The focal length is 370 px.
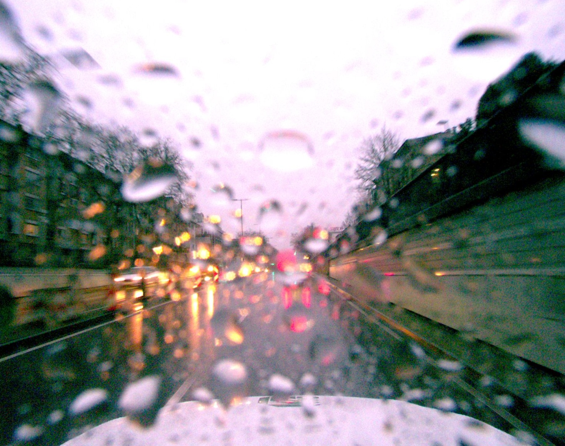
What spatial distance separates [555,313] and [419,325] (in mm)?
3642

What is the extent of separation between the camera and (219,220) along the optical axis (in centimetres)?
2488

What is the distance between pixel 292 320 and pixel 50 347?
15664 millimetres

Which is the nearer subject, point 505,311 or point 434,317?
point 505,311

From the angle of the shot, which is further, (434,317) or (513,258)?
(434,317)

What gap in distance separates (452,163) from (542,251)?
10.6 feet

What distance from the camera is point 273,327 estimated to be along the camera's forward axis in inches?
326

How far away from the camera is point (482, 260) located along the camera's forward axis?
5.61 metres

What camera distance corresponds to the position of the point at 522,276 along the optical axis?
4.52 meters

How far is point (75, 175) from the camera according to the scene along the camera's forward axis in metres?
8.64

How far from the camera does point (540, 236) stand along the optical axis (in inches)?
169

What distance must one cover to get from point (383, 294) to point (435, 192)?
177 inches

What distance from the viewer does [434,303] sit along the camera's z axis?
735cm

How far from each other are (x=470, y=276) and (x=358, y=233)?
37.2 feet

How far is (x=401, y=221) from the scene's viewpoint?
29.7 ft

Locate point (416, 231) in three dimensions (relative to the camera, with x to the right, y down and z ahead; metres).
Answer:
(3.08, 0.22, 8.57)

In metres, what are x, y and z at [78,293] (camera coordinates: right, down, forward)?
(-4.84, 1.69, 8.77)

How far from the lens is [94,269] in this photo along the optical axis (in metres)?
10.1

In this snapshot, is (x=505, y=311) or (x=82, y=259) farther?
(x=82, y=259)

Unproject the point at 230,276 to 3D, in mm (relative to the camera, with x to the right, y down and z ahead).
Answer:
(-4071, 4237, 28963)

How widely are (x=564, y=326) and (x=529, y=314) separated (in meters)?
0.59

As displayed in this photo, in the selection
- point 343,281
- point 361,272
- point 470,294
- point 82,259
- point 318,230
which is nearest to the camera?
point 470,294

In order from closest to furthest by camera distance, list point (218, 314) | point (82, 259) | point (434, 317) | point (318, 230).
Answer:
point (434, 317) < point (82, 259) < point (218, 314) < point (318, 230)
